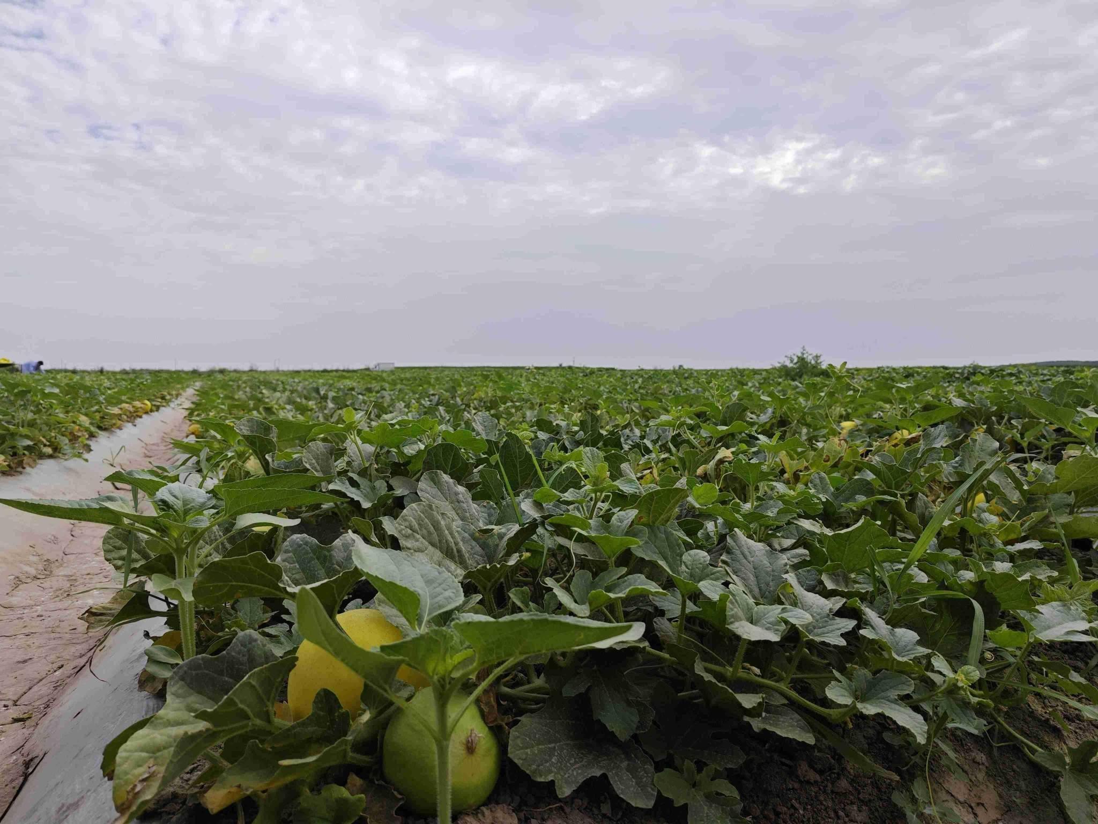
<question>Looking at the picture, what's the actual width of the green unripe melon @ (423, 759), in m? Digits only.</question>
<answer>0.136</answer>
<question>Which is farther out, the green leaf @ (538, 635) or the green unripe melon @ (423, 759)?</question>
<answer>green unripe melon</answer>
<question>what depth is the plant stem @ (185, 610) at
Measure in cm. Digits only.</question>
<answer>103.7</answer>
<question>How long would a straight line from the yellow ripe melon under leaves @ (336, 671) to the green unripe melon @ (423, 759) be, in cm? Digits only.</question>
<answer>15.0</answer>
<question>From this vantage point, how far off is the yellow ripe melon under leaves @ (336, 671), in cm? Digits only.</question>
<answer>97.8</answer>
